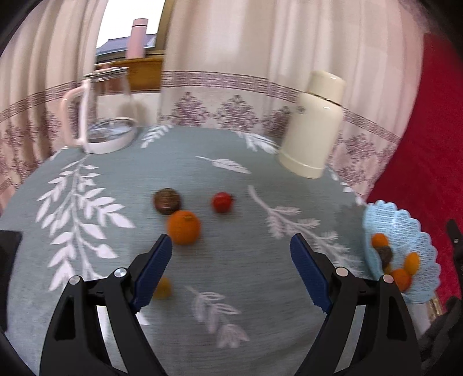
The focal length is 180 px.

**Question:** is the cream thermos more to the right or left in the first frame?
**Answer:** right

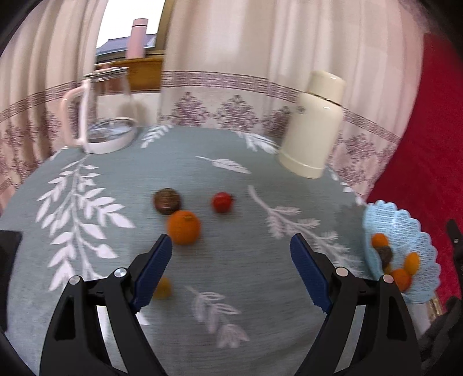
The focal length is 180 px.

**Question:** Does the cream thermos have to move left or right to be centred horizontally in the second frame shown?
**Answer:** left

